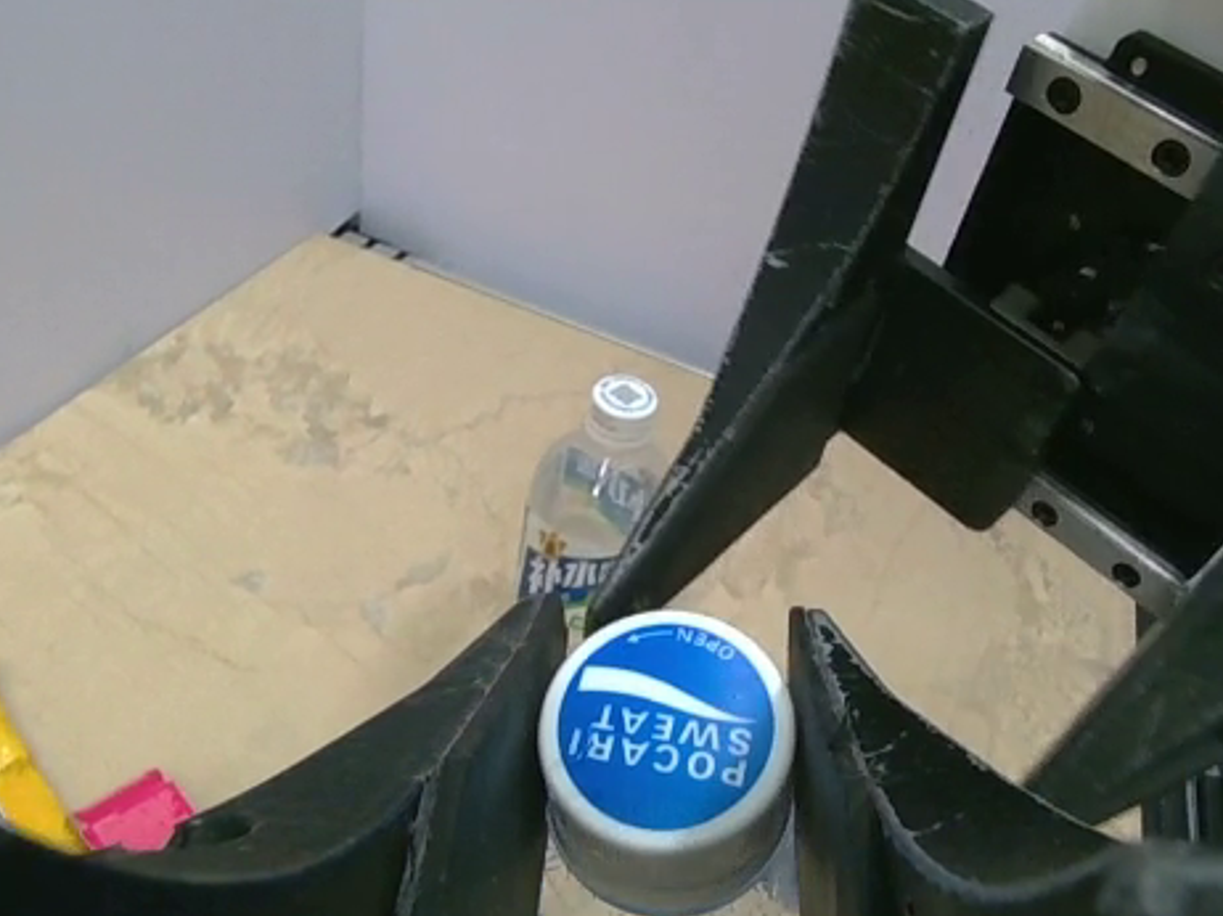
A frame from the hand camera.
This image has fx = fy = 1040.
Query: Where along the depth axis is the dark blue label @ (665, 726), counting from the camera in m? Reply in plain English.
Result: It's 0.12 metres away.
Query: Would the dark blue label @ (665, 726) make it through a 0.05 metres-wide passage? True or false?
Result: true
